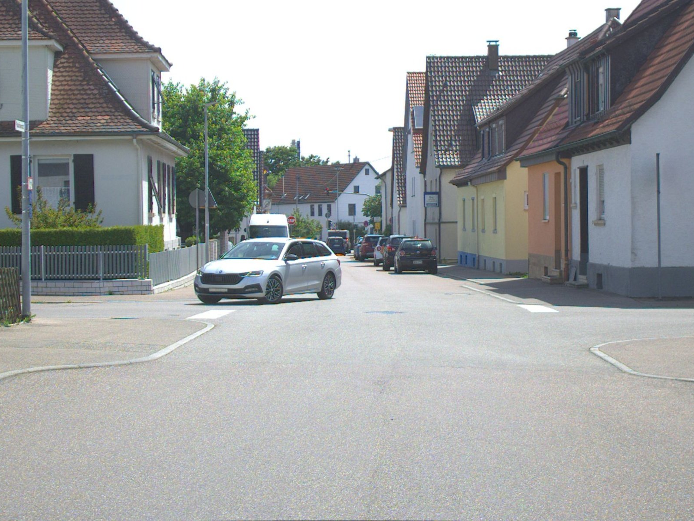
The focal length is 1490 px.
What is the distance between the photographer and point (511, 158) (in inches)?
2268

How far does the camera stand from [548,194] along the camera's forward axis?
46.7 metres

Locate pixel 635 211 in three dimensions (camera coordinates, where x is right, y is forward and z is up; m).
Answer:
(6.68, 34.53, 1.12)

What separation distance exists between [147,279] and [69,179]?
10205 mm

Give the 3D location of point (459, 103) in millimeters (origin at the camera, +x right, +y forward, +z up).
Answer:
(5962, 79226, 8310)

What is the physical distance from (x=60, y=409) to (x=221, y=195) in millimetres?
40056

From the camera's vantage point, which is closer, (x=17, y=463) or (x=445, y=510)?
(x=445, y=510)

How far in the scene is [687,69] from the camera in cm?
3349

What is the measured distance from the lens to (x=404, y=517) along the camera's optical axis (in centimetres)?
818

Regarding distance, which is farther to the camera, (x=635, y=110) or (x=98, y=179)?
(x=98, y=179)

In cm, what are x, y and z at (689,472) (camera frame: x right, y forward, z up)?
(228, 995, -140)

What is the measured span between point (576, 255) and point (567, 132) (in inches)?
187

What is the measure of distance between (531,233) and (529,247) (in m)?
0.50

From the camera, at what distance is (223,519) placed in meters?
8.00

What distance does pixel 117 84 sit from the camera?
142ft

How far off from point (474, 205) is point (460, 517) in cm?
6004

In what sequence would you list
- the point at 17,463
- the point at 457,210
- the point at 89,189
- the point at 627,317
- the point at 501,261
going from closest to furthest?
the point at 17,463 → the point at 627,317 → the point at 89,189 → the point at 501,261 → the point at 457,210

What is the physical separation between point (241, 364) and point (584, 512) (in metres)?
9.37

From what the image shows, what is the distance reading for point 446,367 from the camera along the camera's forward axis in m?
17.4

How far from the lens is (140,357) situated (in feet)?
57.0

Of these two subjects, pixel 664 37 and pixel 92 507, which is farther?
pixel 664 37

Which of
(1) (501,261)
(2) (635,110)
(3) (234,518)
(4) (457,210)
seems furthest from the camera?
(4) (457,210)

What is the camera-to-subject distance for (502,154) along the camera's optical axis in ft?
208
